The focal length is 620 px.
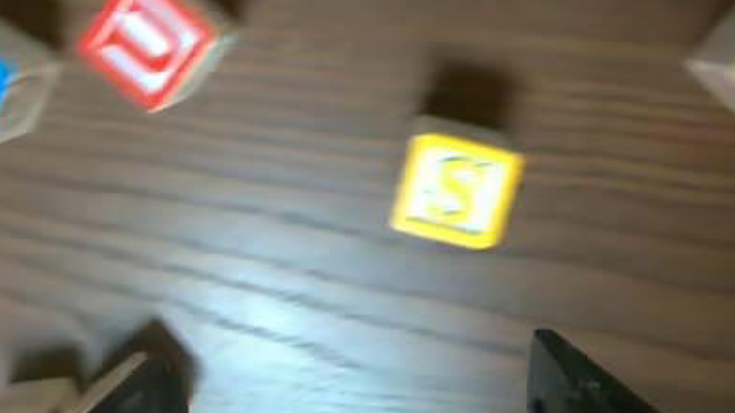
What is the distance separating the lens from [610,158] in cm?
20.4

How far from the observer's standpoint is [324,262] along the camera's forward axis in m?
0.221

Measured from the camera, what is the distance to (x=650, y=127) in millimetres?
201

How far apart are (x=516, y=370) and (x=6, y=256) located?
0.194 metres

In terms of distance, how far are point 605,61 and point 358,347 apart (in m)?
0.130

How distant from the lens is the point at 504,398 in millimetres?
235

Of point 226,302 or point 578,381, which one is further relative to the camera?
point 226,302

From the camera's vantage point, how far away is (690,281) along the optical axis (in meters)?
0.217

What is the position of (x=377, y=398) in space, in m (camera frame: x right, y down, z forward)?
(0.004, 0.072, 0.238)

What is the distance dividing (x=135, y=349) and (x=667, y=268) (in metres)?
0.196

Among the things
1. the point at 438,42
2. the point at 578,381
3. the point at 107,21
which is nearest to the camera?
the point at 578,381

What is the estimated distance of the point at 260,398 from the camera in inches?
9.46

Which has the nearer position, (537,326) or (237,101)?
(237,101)

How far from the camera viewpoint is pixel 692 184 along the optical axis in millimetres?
206

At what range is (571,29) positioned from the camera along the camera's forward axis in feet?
0.629

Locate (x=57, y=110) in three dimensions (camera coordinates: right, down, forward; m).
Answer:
(-0.108, -0.033, 0.207)

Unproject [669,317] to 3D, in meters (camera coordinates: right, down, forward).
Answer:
(0.105, 0.038, 0.222)

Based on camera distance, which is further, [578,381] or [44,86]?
[44,86]

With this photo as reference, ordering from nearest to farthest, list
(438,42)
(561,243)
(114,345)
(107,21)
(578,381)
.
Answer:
(578,381) → (107,21) → (438,42) → (561,243) → (114,345)

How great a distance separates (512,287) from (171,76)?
0.441 feet

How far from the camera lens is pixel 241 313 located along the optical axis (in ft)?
0.751

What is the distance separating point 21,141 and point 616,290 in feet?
0.708

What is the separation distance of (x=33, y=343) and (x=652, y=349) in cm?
23.2
